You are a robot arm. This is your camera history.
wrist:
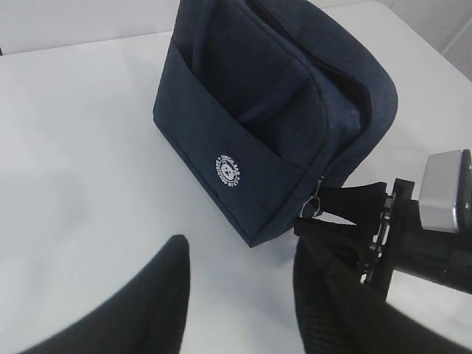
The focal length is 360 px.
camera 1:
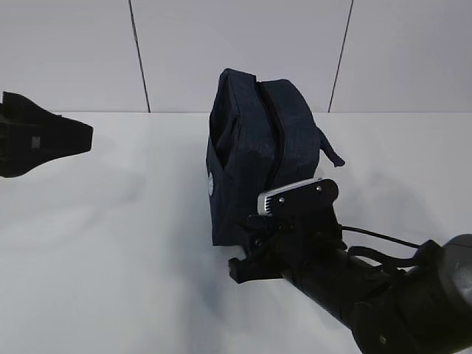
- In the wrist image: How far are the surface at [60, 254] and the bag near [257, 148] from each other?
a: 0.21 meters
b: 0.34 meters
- a
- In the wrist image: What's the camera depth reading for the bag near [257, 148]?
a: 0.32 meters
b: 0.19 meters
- a
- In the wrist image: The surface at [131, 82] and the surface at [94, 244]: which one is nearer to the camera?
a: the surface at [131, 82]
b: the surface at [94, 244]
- b
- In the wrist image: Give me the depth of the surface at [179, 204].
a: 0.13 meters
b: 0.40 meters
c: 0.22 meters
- b
